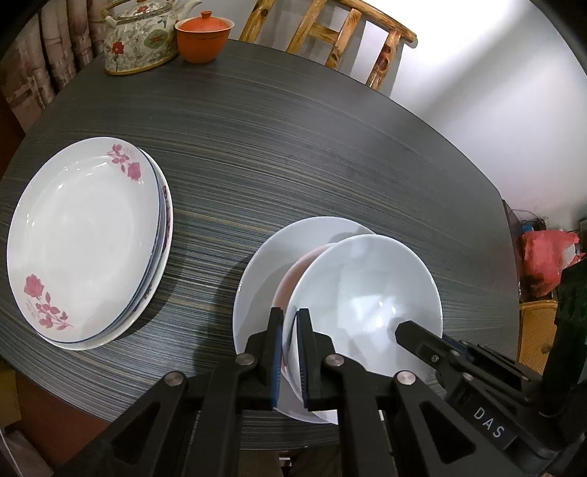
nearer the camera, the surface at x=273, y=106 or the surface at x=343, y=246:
The surface at x=343, y=246
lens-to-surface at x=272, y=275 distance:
15.7 centimeters
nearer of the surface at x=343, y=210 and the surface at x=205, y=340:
The surface at x=205, y=340
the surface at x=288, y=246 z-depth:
16.5 centimeters
